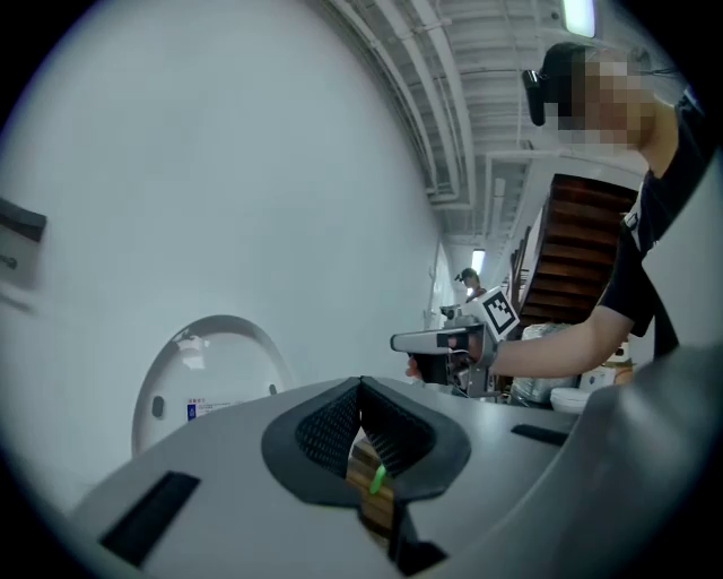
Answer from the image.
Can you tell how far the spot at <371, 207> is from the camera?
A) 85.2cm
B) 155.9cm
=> A
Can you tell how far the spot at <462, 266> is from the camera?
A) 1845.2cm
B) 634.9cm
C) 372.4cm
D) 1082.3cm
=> C
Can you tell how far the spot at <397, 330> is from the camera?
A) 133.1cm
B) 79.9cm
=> A
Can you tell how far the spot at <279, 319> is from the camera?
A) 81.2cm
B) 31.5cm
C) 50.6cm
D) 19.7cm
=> C
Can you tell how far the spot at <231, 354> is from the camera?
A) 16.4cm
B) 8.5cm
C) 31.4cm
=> C
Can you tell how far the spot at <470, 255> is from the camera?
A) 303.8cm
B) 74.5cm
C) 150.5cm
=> A
